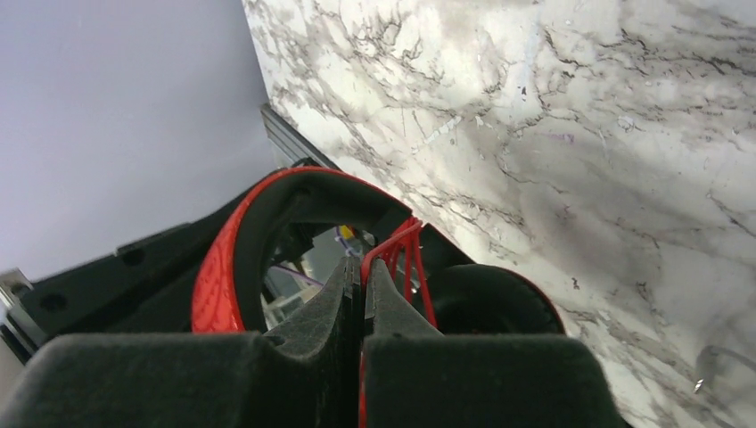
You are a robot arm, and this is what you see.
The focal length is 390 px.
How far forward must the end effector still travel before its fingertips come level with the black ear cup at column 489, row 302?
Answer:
1.2cm
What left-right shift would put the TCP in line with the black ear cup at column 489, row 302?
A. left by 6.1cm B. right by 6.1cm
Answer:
B
